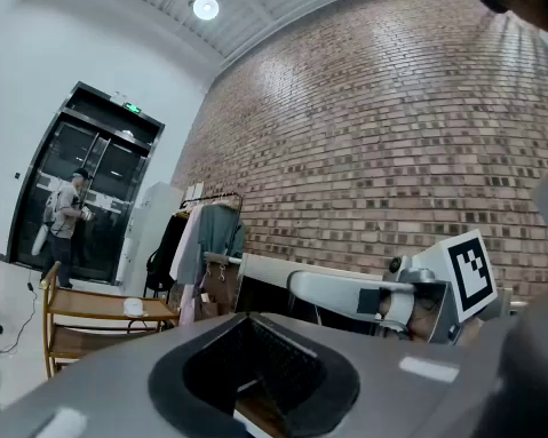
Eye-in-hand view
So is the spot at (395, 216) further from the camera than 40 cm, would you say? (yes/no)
yes
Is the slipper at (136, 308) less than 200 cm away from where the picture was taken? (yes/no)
yes
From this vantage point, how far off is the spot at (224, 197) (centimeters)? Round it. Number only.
131
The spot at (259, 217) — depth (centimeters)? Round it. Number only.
134
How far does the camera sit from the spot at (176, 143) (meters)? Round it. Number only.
3.11
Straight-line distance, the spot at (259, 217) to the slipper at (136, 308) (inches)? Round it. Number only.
40
